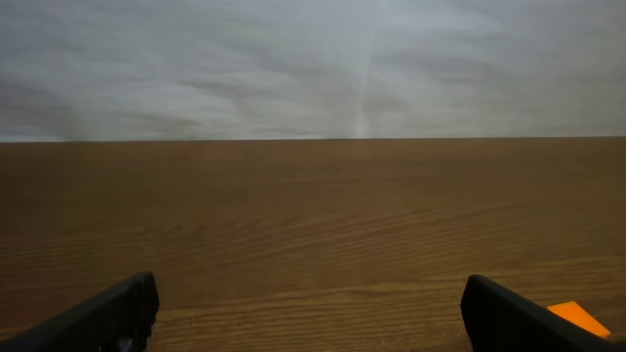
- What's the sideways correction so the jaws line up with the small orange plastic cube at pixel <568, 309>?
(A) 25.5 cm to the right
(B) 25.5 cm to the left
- A
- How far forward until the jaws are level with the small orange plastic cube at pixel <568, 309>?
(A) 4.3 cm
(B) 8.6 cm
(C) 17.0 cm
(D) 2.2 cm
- C
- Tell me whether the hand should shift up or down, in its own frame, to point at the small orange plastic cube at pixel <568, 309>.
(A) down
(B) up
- A
